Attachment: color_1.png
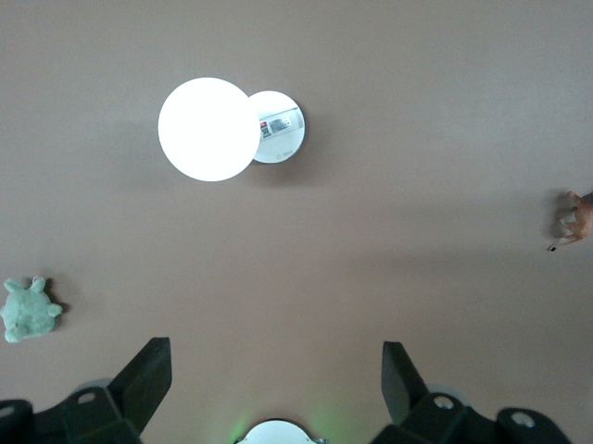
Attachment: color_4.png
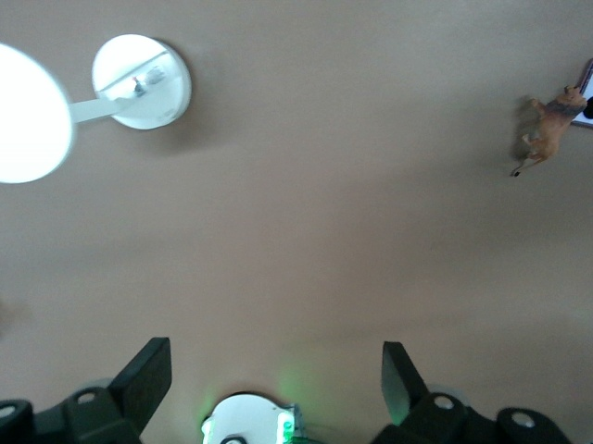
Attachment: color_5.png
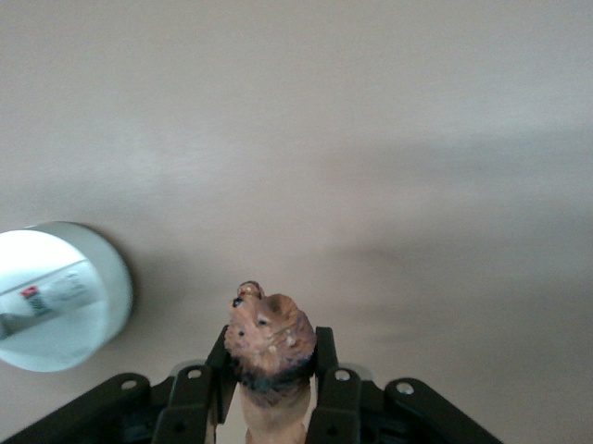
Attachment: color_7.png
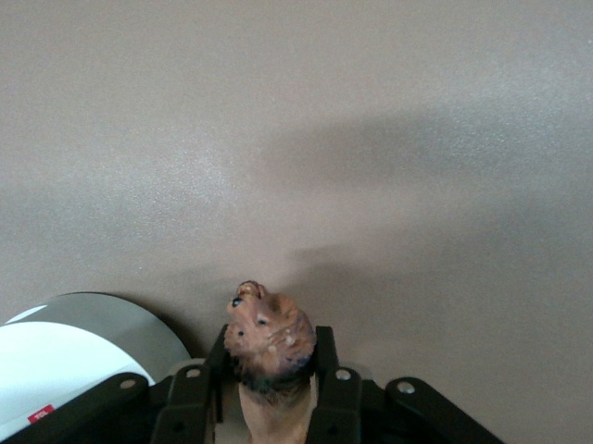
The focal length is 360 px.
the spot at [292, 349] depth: 12.5 cm
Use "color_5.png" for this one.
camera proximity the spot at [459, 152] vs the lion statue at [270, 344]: the lion statue at [270, 344]
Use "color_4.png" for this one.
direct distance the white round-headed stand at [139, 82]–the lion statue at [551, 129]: 54.9 cm
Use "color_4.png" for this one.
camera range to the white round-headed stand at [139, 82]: 47.3 cm
